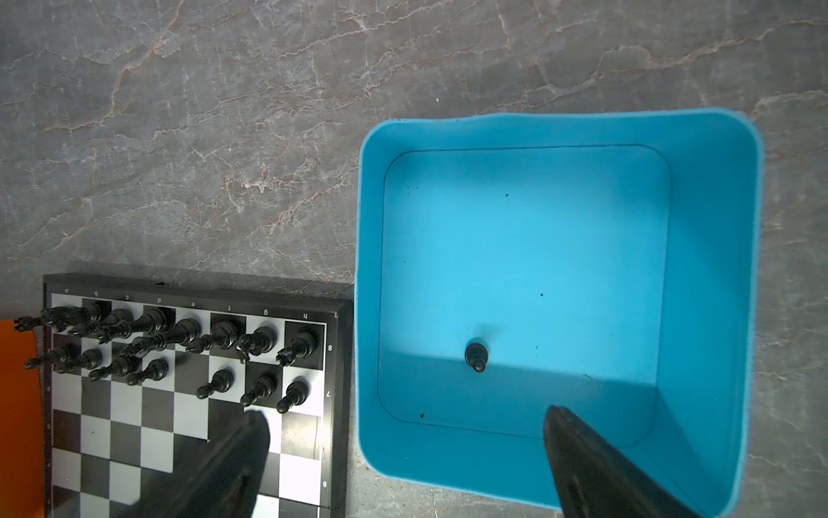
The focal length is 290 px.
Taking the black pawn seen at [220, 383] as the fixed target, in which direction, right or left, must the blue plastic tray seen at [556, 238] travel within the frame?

left

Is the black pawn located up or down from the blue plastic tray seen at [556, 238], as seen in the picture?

down

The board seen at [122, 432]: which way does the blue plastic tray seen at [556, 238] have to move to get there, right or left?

left

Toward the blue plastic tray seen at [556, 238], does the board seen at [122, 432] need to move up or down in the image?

up

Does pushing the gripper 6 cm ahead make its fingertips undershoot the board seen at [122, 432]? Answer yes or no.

yes

